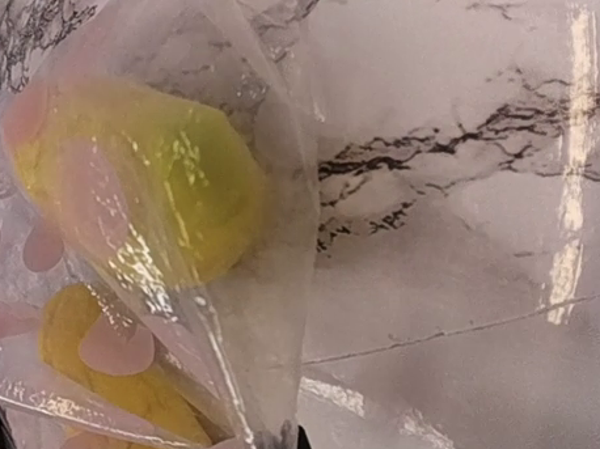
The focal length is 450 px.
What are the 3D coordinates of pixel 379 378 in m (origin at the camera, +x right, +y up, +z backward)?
(0.021, -0.040, -0.110)

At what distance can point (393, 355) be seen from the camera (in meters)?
0.108

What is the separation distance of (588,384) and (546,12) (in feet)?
0.255

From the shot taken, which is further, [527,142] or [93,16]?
[93,16]

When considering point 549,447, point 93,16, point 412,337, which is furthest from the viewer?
point 93,16

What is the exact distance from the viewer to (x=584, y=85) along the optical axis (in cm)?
7.6

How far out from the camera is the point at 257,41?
0.430ft

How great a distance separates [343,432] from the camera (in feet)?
0.387

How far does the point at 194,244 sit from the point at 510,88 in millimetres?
78

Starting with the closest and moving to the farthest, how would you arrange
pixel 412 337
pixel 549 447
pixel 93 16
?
pixel 549 447 → pixel 412 337 → pixel 93 16

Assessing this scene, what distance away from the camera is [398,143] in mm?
105

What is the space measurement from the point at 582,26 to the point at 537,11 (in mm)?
10

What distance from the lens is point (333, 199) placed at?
0.386 ft

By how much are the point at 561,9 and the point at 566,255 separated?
2.01 inches

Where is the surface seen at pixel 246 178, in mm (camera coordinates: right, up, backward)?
(-12, 11, -104)

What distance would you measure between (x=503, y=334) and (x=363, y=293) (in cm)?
3.7

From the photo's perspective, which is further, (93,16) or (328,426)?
(93,16)

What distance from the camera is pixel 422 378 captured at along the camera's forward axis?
0.338 feet

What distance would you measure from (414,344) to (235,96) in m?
0.087

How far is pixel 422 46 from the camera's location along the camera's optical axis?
9.9cm

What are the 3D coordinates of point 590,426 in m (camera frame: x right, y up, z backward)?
(0.063, -0.043, -0.077)

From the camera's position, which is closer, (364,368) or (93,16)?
(364,368)

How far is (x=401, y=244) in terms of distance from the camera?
0.106 metres
